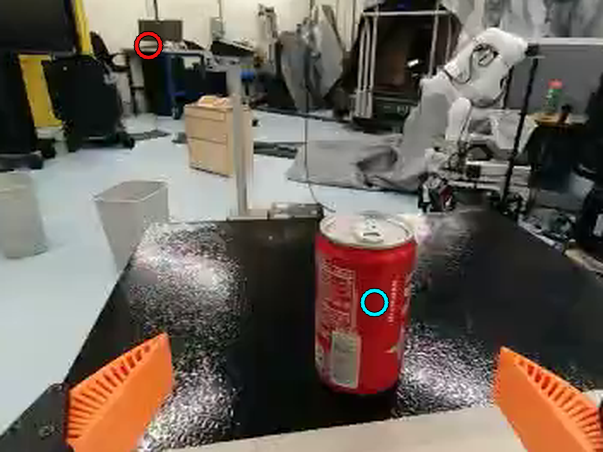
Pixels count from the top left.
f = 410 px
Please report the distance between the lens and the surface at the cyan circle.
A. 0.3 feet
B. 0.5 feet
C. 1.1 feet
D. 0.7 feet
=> D.
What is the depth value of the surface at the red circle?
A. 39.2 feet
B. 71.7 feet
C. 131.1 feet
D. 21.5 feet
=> D.
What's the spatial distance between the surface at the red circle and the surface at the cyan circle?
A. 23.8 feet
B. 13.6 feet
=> A.
